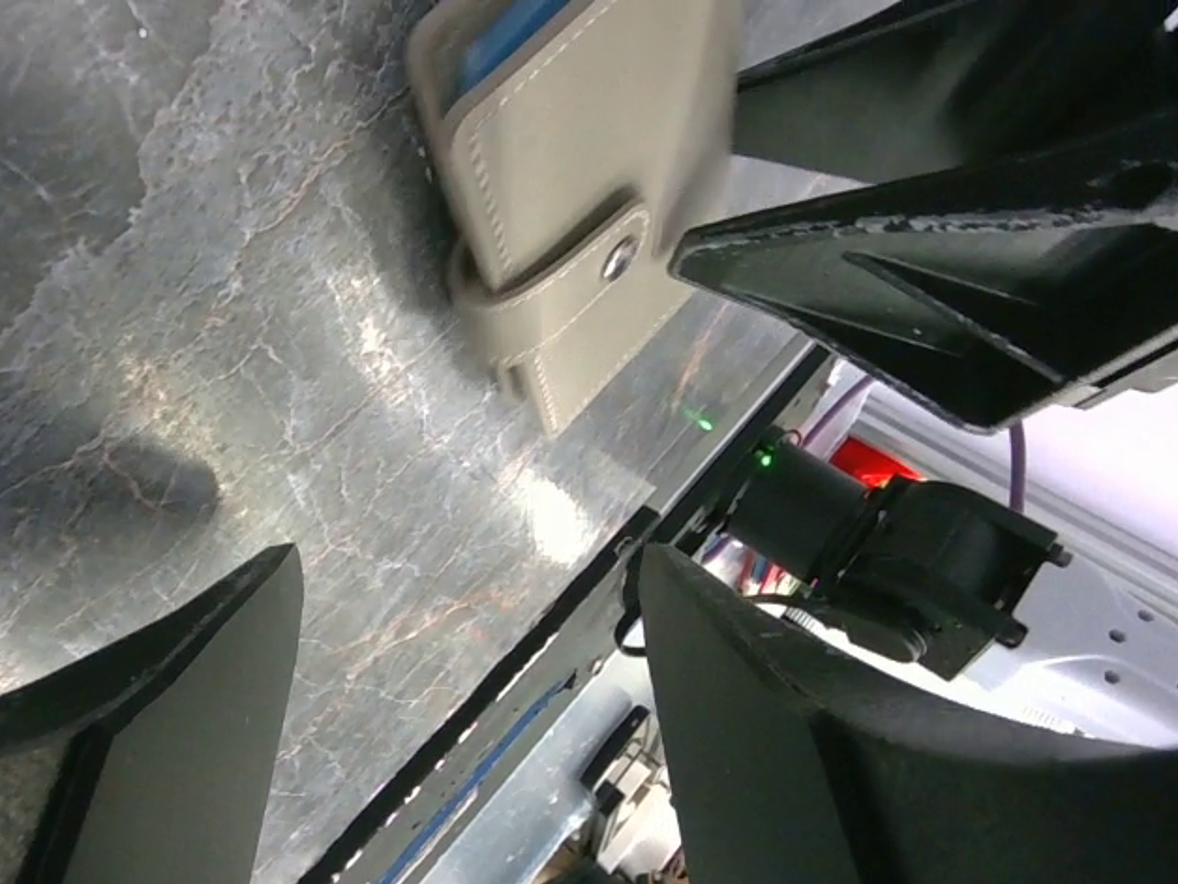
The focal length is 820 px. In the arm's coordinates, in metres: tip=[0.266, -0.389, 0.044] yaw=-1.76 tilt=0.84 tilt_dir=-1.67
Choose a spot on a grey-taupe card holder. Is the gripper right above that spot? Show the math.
Grey-taupe card holder: at (580, 145)
Going straight down, the gripper lands at: (340, 459)
Gap right in the image ≈ 0.044 m
Gap up in the image ≈ 0.057 m
Image right, in the arm's axes = (cos(yaw), sin(yaw)) = (cos(-1.76), sin(-1.76)) = (-0.188, -0.982)
Image up, in the arm's axes = (-sin(yaw), cos(yaw)) = (0.982, -0.188)
Move = gap right · image right + gap up · image up = 0.044 · (-0.188, -0.982) + 0.057 · (0.982, -0.188) = (0.048, -0.054) m
Goal = tip + move = (0.266, -0.389) + (0.048, -0.054) = (0.314, -0.443) m
Length of the move = √(0.048² + (-0.054)²) = 0.072 m
Lined up (within 0.02 m)? 0.072 ≥ 0.02, so no
